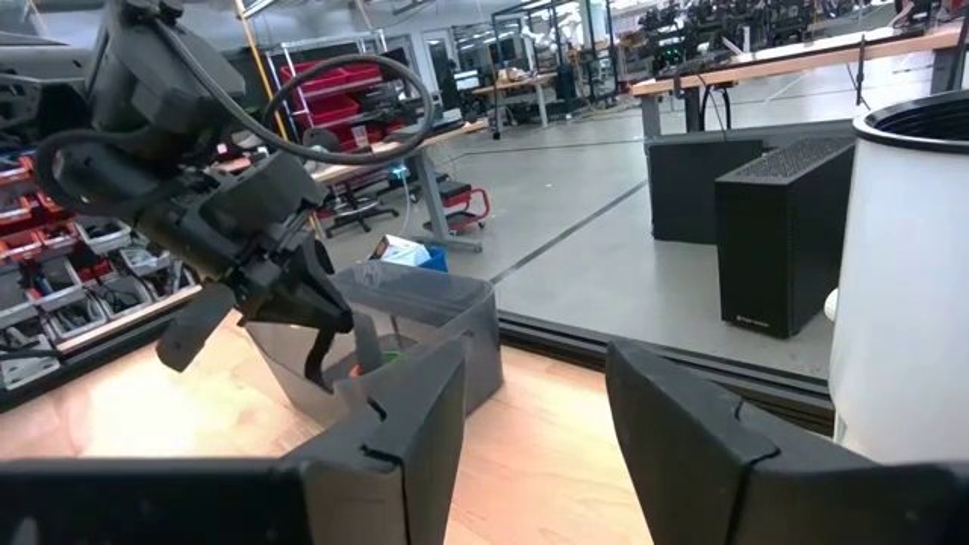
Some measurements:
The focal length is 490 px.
The approach-axis offset between the TCP and the bin seen at (429, 308) is 0.313 m.
To reach the white cylinder seen at (900, 350), the hand has to go right.
The forward offset of the white cylinder seen at (900, 350) from the gripper's fingertips along the gripper's axis is 0.018 m.
Centering the tool tip on the bin seen at (429, 308) calls for a sideways translation of 0.065 m to the left.
